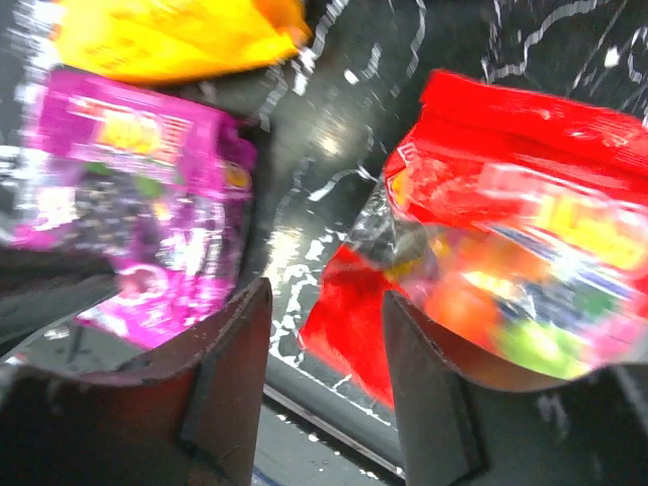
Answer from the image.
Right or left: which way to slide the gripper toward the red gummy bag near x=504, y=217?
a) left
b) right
b
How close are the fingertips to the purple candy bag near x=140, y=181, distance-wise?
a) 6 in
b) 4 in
a
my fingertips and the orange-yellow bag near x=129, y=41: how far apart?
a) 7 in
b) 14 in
a
